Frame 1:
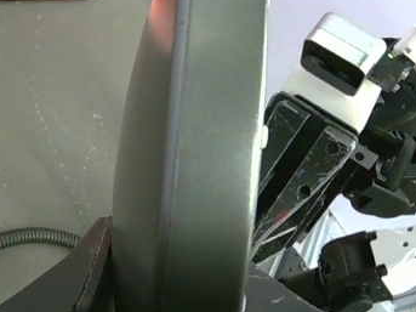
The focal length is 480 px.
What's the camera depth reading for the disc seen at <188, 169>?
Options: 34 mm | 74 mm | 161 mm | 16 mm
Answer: 74 mm
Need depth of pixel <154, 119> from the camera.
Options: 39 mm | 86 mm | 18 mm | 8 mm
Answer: 86 mm
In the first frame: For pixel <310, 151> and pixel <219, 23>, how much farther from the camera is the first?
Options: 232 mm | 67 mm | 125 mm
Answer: 232 mm
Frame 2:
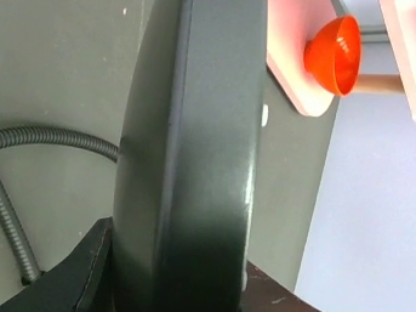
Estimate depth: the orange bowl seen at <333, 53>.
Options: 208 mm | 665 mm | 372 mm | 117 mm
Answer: 665 mm
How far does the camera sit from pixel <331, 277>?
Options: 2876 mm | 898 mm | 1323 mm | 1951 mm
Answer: 898 mm
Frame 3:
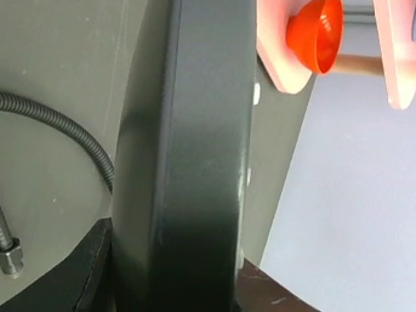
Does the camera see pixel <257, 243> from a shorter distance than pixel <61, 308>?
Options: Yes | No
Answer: No
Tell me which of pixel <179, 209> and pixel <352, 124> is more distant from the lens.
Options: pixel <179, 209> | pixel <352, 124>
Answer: pixel <352, 124>
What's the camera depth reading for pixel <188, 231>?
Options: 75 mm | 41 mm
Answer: 75 mm
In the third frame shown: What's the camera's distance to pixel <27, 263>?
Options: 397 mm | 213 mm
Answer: 397 mm
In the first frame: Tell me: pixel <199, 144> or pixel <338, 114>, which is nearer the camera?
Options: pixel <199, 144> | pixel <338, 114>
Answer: pixel <199, 144>
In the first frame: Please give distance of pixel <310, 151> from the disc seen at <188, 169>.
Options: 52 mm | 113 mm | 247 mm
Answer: 247 mm
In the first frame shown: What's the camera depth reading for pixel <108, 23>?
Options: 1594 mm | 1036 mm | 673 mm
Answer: 673 mm
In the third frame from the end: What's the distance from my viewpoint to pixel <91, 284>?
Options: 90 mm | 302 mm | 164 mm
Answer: 90 mm
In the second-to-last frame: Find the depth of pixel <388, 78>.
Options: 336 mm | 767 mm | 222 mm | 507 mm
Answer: 767 mm
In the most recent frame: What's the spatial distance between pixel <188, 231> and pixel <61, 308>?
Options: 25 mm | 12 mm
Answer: 25 mm
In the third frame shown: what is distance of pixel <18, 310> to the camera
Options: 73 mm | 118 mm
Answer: 73 mm
